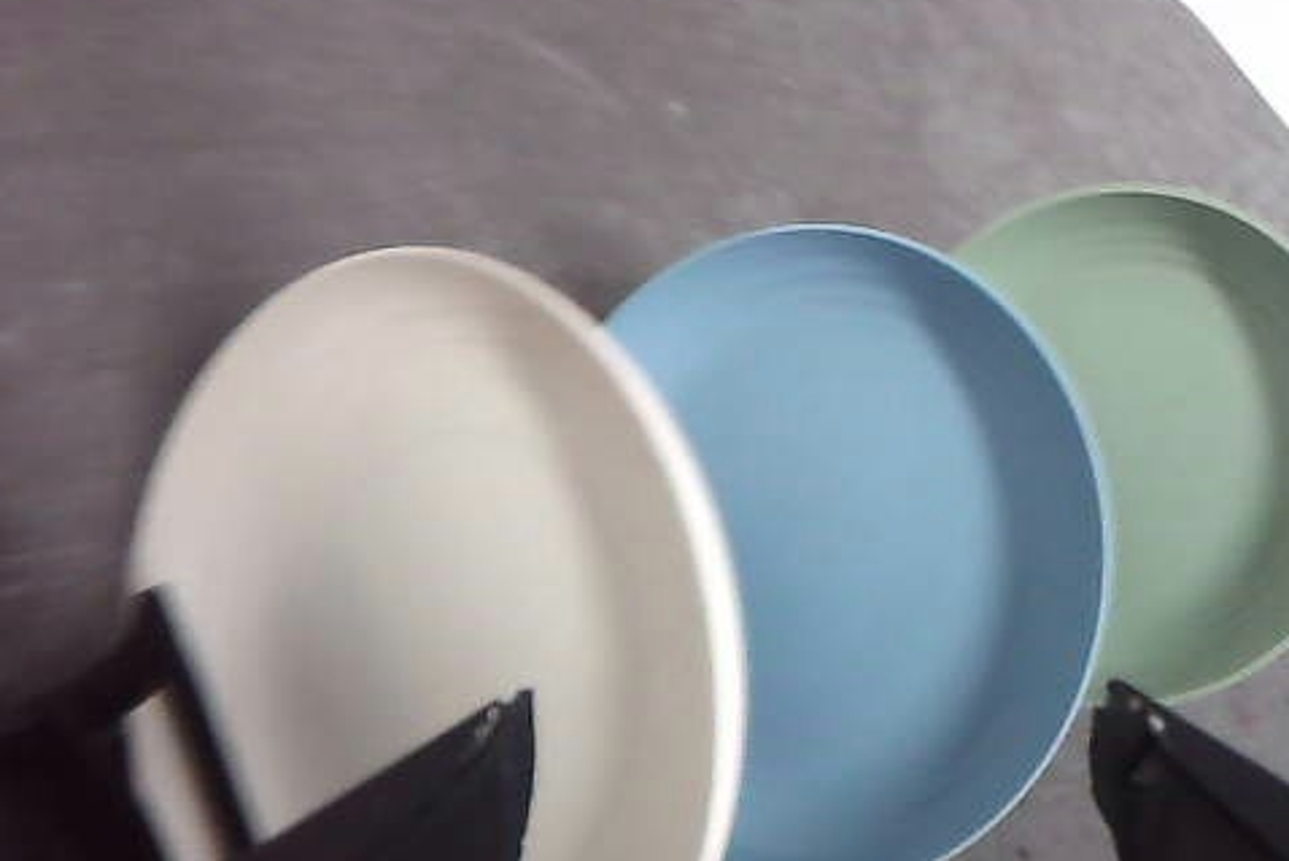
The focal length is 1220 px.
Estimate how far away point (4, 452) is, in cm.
38.8
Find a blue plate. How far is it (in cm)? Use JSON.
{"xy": [891, 438], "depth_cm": 38.8}
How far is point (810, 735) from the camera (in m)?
0.388
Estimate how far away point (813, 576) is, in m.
0.396
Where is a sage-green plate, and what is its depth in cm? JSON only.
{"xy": [1214, 363], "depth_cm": 46.9}
